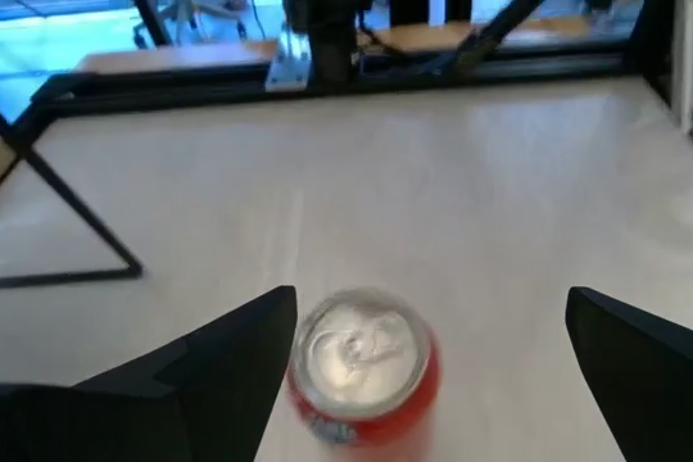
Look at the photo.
How much do I need to move up or down, in my own frame, to center the gripper on the can seen at <359, 366>, in mm? Just the number. Count up as positive.
-45
Relative to my fingertips, how far to the side is the can seen at <359, 366>, in mm? Just the number. Positive means left.
+18
How far in front of the tool tip does the can seen at <359, 366> sit along the gripper's pointing direction, ignoring sideways offset, in mm? Just the number.
34
